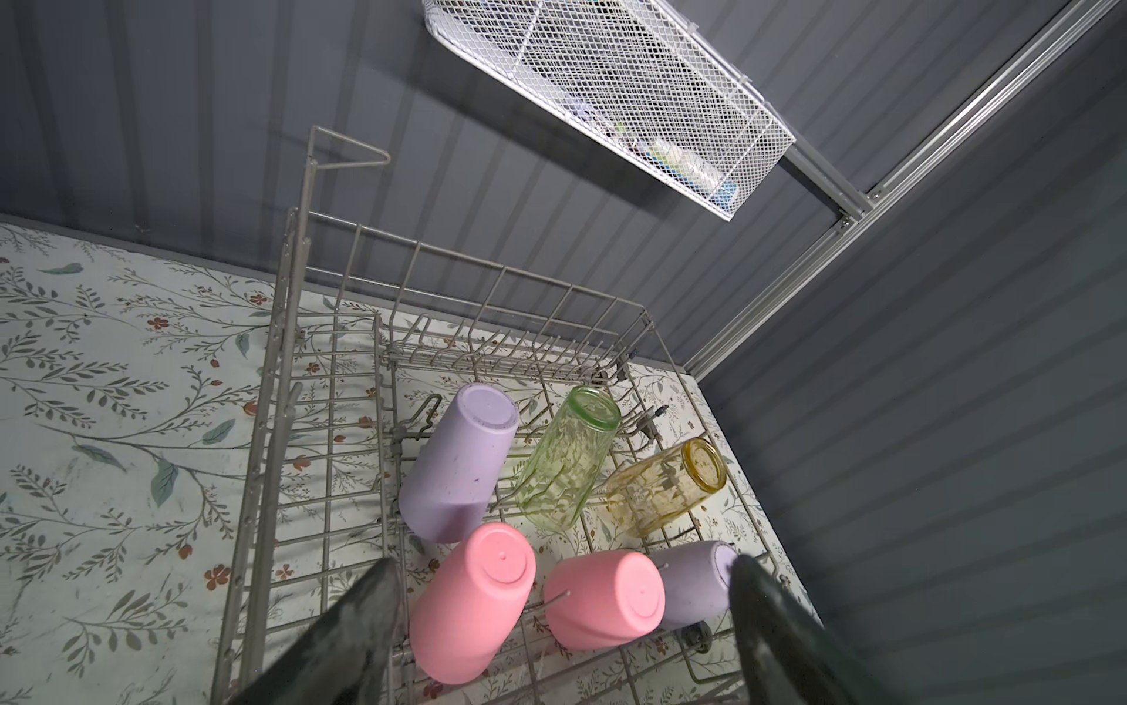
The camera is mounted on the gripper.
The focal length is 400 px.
Does the lilac plastic tumbler at (452,478) measure wider than 32 mm across? (Y/N)
=> Y
Does the pink plastic tumbler at (471,603) measure wider than 30 mm across? (Y/N)
=> Y
Between the lilac plastic tumbler at (452,478) and the pink plastic tumbler at (471,603), what's closest to the camera?
=> The pink plastic tumbler
Give me the range from the camera to the pink cup at (612,610). Report lengths in millimeters.
=> Roughly 335 mm
If you stretched a string from the pink cup at (612,610) straight to the pink plastic tumbler at (471,603), how long would it be in millimeters?
=> Roughly 126 mm
Can u tell how long the lilac plastic tumbler at (452,478) is
Report lengths in millimeters.
=> Roughly 148 mm
